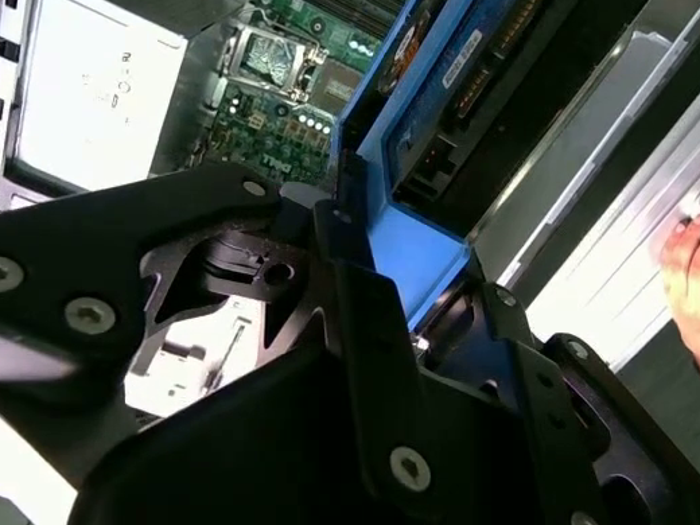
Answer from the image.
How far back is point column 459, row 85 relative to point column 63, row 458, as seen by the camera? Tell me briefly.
Something like 6.0 cm.

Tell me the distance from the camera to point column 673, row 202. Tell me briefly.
50.1 cm, roughly.

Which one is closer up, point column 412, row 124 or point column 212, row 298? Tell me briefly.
Looks like point column 212, row 298.

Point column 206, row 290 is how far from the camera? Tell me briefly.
10.5 cm, roughly.

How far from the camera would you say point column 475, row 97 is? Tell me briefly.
About 12.3 cm from the camera.

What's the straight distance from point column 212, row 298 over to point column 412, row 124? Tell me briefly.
Estimated: 7.2 cm.

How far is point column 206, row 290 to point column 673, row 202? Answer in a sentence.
I'd say 52.6 cm.

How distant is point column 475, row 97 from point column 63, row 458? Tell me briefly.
~10.7 cm

